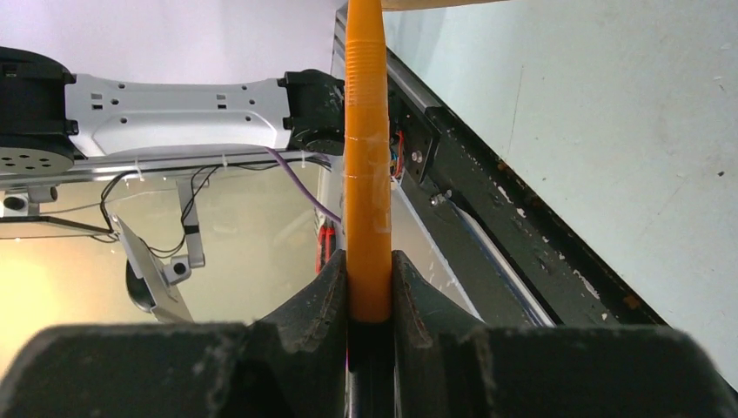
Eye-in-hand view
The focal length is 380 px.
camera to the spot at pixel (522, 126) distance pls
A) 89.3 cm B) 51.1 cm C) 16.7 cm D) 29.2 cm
D
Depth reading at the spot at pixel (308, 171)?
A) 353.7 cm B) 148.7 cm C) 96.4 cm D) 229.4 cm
C
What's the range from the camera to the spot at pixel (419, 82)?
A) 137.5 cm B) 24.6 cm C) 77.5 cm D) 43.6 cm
D
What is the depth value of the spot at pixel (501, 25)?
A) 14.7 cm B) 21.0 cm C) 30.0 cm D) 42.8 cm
C
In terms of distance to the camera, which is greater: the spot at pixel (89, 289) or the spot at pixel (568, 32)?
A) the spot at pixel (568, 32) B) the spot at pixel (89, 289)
B
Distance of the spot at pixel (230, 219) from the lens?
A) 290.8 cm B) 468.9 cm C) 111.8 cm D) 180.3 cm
C
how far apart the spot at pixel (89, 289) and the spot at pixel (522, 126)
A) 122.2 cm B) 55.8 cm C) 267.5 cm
A
